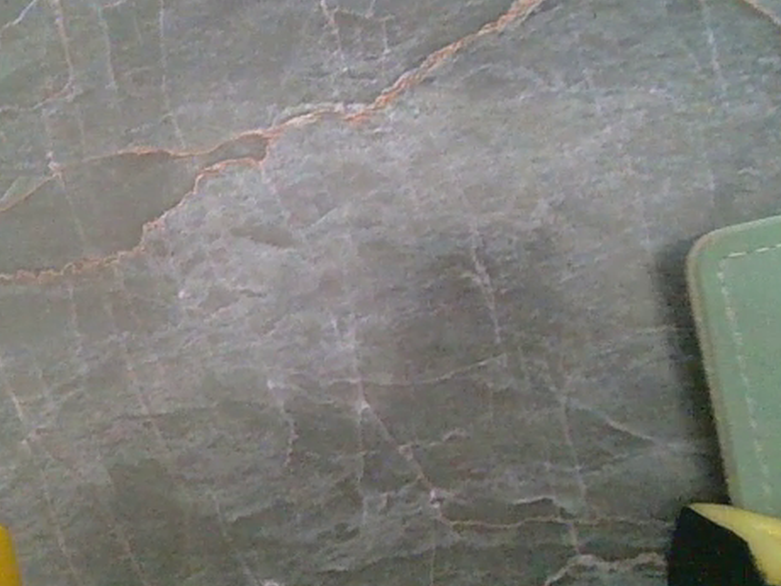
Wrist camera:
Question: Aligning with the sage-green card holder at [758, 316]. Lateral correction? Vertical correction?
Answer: 5.8 centimetres right; 2.9 centimetres up

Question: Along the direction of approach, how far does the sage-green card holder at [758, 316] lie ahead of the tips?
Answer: 1.4 centimetres

